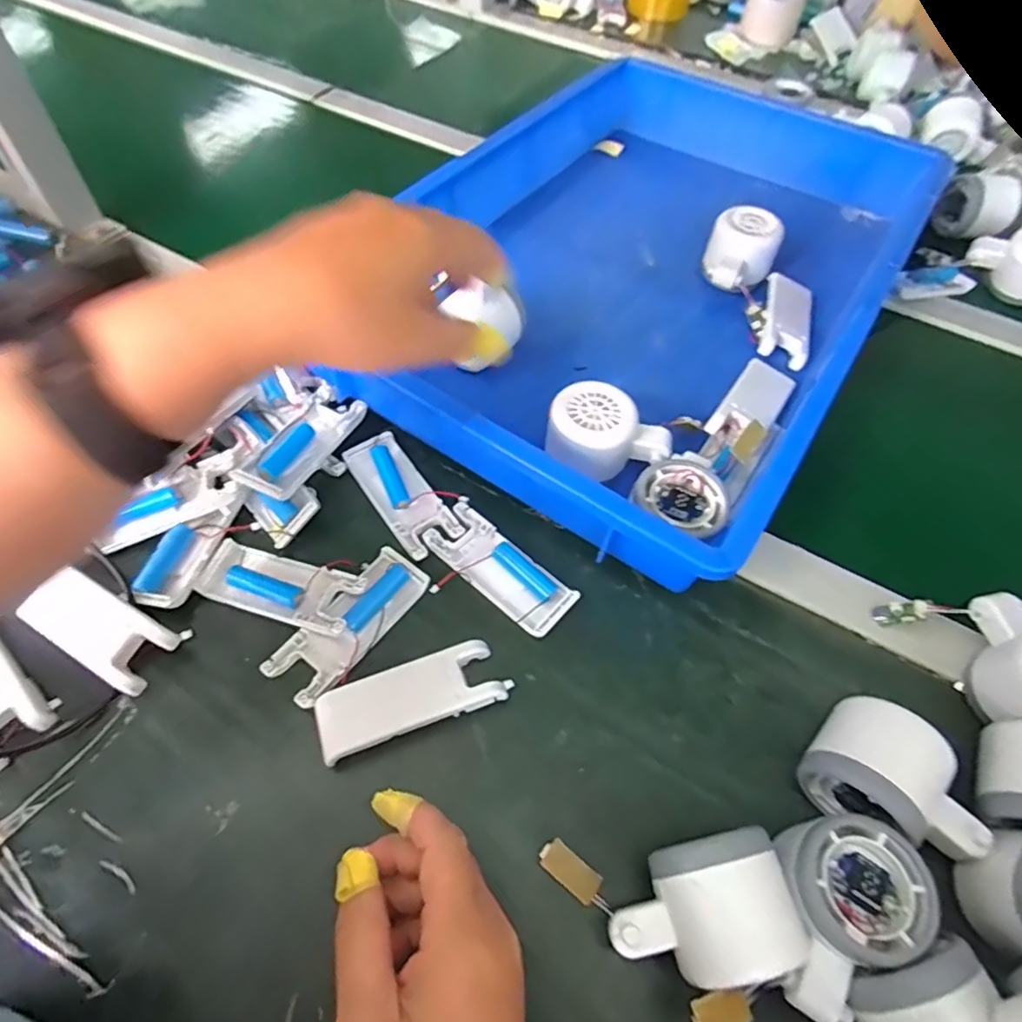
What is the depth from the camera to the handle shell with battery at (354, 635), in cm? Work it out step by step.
Edge pixels: (293, 699), (424, 573)
Real span across the view: about 11.3 cm
Span in the image = sqrt((424 - 293)^2 + (699 - 573)^2) = 182 px
Focal length: about 610 px
Distance from the camera = focal length * real span / span in the image = 610 * 11.3 / 182 = 37.9 cm
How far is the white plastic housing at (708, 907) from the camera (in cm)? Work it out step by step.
Edge pixels: (607, 928), (806, 929)
Real span across the view: about 9.3 cm
Span in the image = sqrt((806 - 607)^2 + (929 - 928)^2) = 199 px
Distance from the camera = focal length * real span / span in the image = 610 * 9.3 / 199 = 28.5 cm
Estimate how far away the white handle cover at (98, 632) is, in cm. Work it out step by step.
Edge pixels: (25, 600), (146, 687)
Real span across the view: about 9.0 cm
Span in the image = sqrt((146 - 25)^2 + (687 - 600)^2) = 149 px
Distance from the camera = focal length * real span / span in the image = 610 * 9.0 / 149 = 36.8 cm
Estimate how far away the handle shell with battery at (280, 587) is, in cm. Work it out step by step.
Edge pixels: (195, 584), (345, 626)
Real span across the view: about 9.9 cm
Span in the image = sqrt((345 - 195)^2 + (626 - 584)^2) = 156 px
Distance from the camera = focal length * real span / span in the image = 610 * 9.9 / 156 = 38.7 cm
